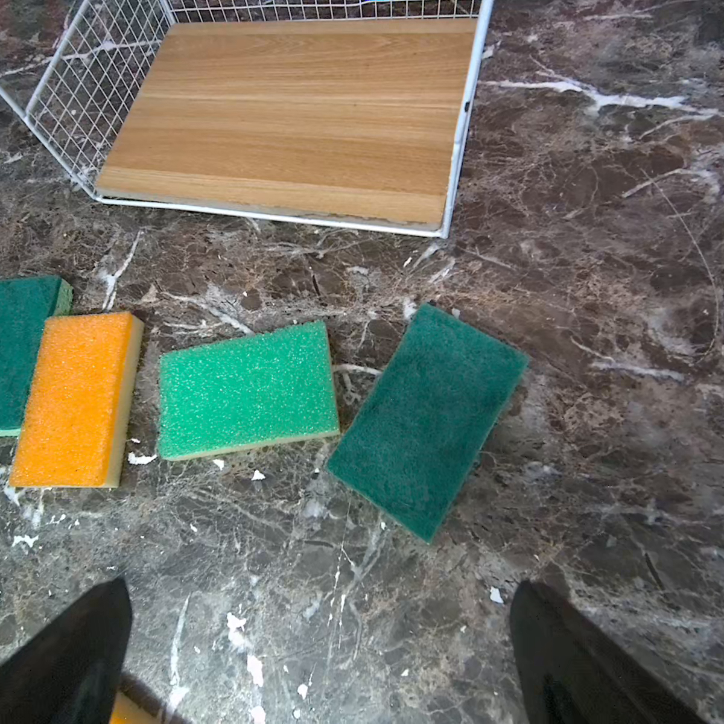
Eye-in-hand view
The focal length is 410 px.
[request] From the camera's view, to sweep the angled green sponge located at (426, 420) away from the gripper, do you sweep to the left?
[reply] no
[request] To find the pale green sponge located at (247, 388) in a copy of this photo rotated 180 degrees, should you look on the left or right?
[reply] right
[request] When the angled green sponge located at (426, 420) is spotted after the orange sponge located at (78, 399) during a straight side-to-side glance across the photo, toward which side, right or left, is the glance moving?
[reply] right
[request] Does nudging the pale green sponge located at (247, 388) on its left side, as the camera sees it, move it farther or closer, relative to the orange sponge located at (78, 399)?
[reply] farther
